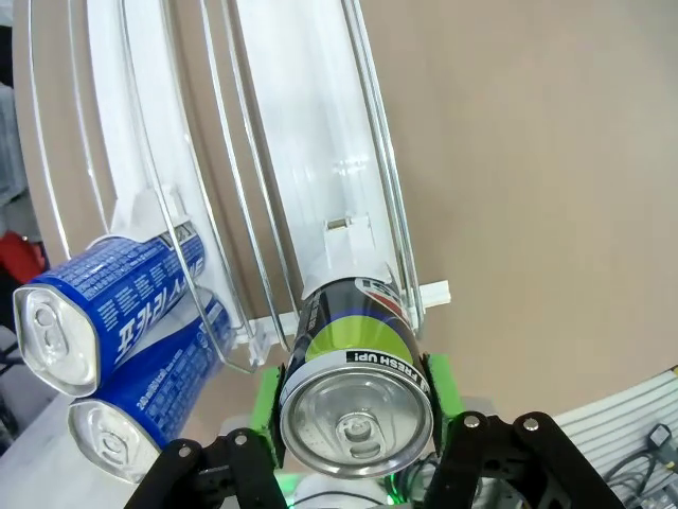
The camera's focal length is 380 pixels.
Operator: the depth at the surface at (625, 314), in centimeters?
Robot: The surface at (625, 314) appears at a camera distance of 27.8 centimeters.
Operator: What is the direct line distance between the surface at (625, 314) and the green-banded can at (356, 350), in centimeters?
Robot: The 3D distance between the surface at (625, 314) and the green-banded can at (356, 350) comes to 29.4 centimeters.
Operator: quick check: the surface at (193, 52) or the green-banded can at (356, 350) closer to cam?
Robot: Between the green-banded can at (356, 350) and the surface at (193, 52), the nearer to the camera turns out to be the green-banded can at (356, 350).
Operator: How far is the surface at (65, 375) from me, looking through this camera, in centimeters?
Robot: The z-distance from the camera to the surface at (65, 375) is 12.6 centimeters.
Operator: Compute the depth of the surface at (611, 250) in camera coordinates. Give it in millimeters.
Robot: The camera sees the surface at (611, 250) at a depth of 259 millimeters.
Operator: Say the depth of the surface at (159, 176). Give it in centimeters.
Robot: Seen from the camera, the surface at (159, 176) lies at a depth of 23.3 centimeters.
